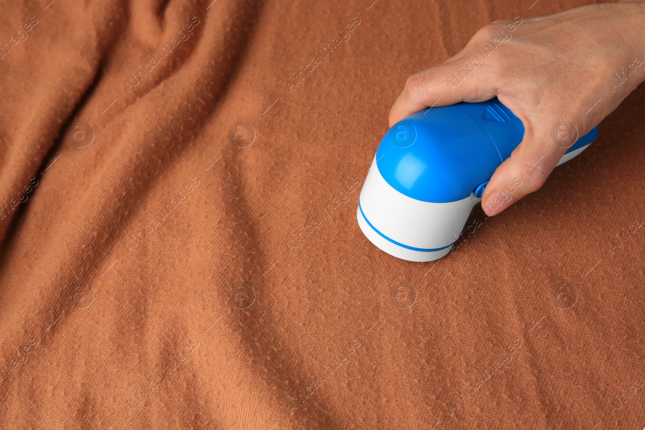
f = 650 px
<question>Jaw opening for the white plastic body at (414, 219) in metres? Just the number.</question>
<answer>0.069</answer>
<question>At what distance from the camera does the blue plastic housing at (451, 149) appear in metres? Just the number.</question>
<answer>0.368</answer>
<question>0.02m: is the blue plastic housing at (451, 149) wider than that?</question>
<answer>yes</answer>
